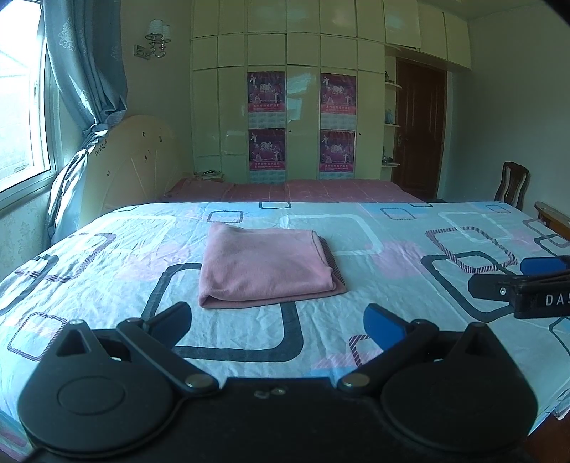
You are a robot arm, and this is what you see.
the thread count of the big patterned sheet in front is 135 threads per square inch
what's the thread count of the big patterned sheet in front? it's 135 threads per square inch.
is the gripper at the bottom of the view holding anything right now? no, its jaws are open and there's nothing between them.
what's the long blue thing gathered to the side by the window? a curtain
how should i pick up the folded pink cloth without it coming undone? slide something flat under it or grip all the layers together, then lift slowly and keep it level.
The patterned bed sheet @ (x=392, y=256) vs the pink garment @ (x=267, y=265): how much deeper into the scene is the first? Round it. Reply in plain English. Depth difference is 0.1 meters.
